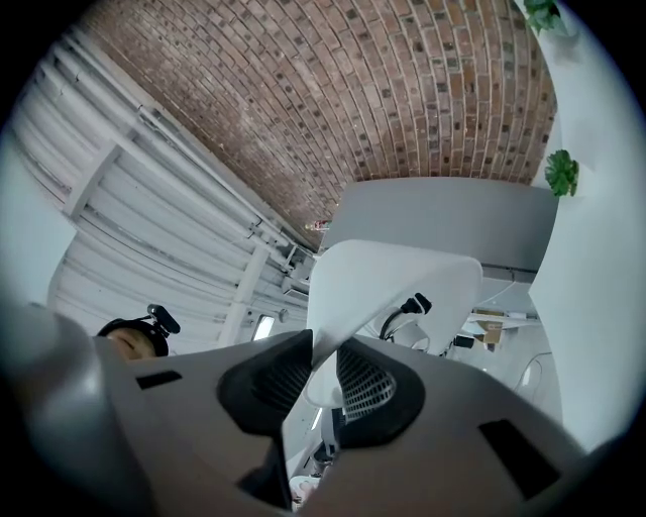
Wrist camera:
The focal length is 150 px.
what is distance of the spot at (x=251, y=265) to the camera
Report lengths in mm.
1866
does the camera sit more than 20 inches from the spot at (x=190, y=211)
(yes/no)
yes
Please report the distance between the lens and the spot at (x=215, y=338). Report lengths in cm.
156.4
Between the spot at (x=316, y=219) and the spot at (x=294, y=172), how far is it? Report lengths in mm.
629
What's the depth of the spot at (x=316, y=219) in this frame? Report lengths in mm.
1631
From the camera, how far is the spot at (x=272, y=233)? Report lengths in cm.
169.1
